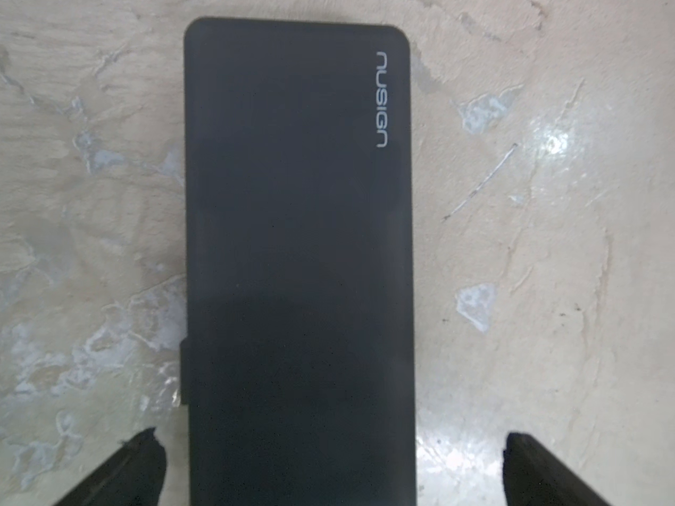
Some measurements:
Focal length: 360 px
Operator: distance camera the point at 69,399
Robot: 12.2cm.
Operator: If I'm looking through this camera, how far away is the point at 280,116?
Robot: 10.4cm.
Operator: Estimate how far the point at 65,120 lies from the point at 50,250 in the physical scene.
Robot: 4.2cm.
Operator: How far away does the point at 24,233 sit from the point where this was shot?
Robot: 12.1cm.
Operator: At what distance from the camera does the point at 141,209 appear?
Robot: 12.5cm.
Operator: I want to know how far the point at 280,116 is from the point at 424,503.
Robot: 13.9cm.
